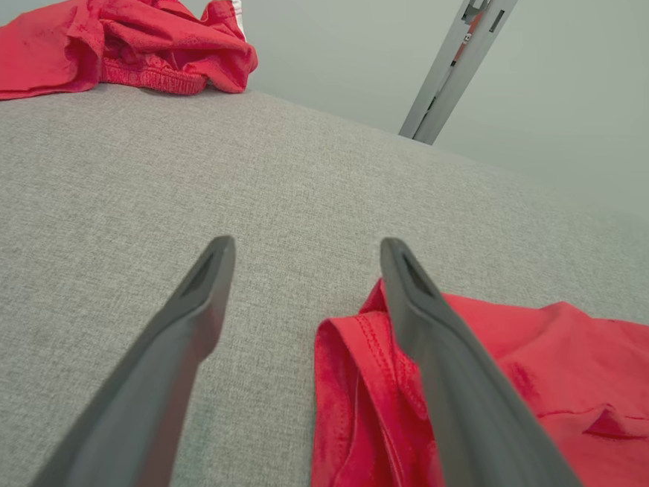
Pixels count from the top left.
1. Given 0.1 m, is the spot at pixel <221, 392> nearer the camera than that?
Nope.
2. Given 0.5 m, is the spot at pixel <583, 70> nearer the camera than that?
Nope.
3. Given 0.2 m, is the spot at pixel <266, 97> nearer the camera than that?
Nope.
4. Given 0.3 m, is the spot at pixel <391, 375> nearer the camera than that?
Yep.
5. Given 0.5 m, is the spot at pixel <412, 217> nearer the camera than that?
Yep.
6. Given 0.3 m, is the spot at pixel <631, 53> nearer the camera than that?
Nope.
